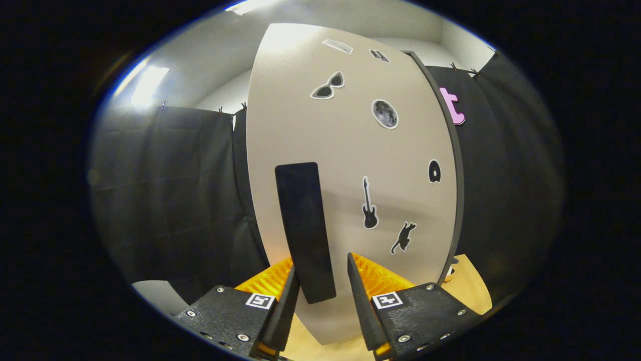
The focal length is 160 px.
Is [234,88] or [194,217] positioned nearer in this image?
[194,217]

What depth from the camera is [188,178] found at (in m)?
0.783

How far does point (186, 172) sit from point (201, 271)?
771 mm

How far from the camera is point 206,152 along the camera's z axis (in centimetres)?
89.7

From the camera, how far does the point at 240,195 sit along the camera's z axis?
104.9cm

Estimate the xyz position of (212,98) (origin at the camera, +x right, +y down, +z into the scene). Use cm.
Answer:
(-161.4, -147.2, 160.1)

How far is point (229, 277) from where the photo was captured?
0.875m

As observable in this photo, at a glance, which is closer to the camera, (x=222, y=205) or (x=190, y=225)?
(x=190, y=225)

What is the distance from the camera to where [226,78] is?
142.6 cm

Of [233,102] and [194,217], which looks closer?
[194,217]

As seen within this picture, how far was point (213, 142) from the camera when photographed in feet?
3.069

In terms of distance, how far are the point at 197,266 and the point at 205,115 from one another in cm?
123.7

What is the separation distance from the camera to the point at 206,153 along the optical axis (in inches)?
35.30

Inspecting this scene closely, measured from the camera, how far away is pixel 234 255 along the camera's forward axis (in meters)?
0.939

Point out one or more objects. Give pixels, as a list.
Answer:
- cat [403, 237]
- long black handle [304, 230]
- round moon [385, 114]
- guitar [370, 218]
- dark edge strip [460, 171]
- shoe cabinet door [345, 165]

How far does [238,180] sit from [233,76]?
177.9cm

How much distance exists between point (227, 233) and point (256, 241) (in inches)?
8.85

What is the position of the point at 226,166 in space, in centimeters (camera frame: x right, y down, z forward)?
(-69.4, -16.4, 100.5)
